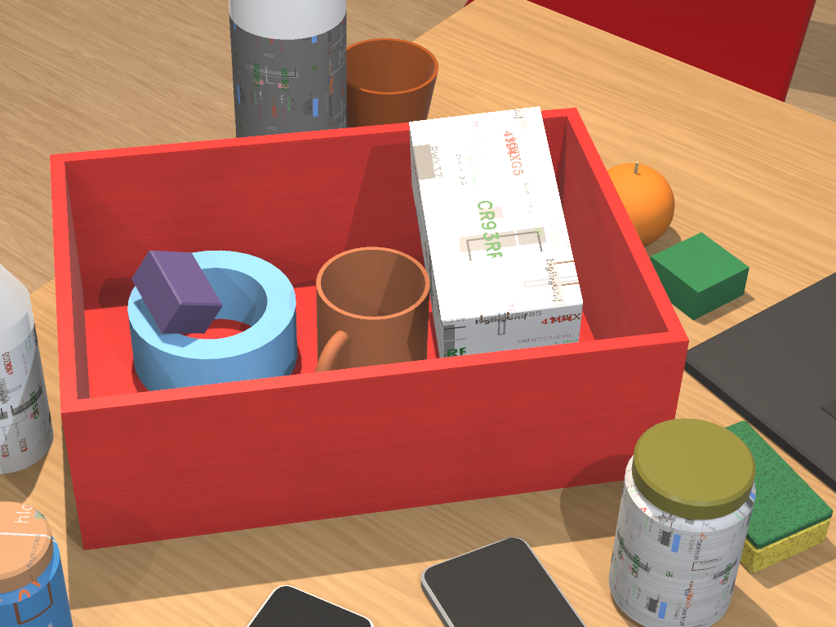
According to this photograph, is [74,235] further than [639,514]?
Yes

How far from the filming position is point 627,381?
998mm

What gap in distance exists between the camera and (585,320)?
1175mm

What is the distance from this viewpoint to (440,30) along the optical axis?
148.4 cm

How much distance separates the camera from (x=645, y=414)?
1.02 meters

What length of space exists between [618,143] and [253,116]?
0.32 m

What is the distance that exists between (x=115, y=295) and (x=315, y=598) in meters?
0.33

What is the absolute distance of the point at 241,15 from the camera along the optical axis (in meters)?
1.17

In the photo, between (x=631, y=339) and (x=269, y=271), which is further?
(x=269, y=271)

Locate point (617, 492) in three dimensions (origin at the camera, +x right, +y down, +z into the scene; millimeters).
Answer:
(131, 118, 1050)

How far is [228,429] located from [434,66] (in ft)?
1.47

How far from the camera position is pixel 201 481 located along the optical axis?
981 mm

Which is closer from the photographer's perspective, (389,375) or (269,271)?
(389,375)

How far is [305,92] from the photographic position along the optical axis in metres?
1.20

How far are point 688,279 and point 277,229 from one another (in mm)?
305

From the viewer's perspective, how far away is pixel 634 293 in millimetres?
1052

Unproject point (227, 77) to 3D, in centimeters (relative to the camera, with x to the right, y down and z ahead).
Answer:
(-33.6, -41.5, 282.2)
